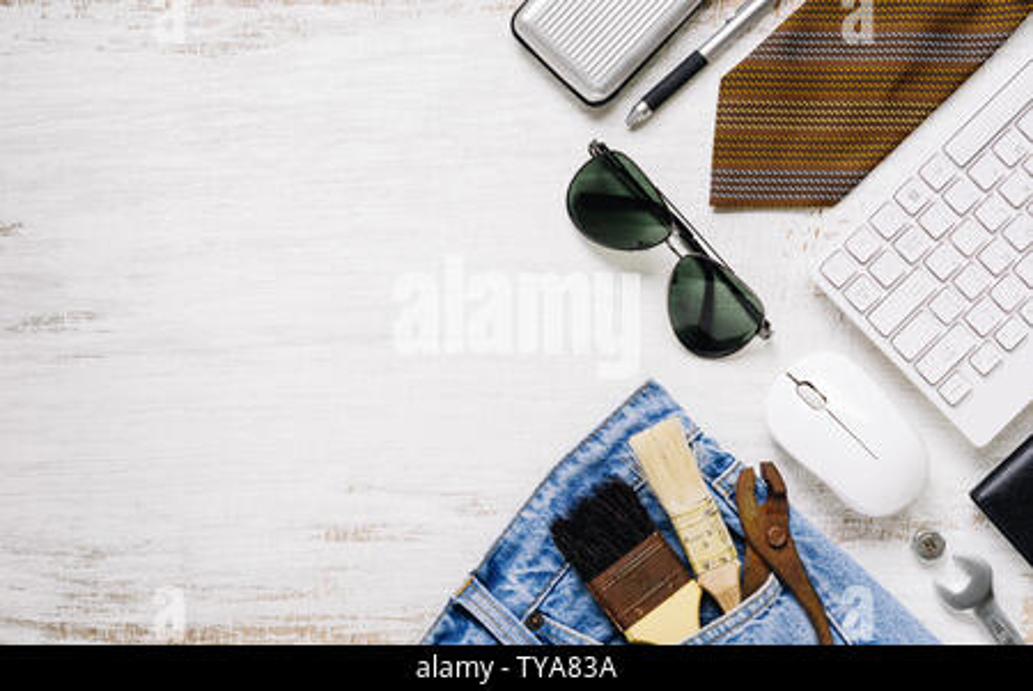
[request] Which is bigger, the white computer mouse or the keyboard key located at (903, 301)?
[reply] white computer mouse
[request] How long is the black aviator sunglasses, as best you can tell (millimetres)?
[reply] 137
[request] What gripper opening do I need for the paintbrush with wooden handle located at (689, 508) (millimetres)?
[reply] 26
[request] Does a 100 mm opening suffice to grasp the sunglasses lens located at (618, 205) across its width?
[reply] Yes
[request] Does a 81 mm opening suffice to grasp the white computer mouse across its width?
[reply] Yes
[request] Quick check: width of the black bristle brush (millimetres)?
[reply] 50
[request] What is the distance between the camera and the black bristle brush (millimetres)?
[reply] 846
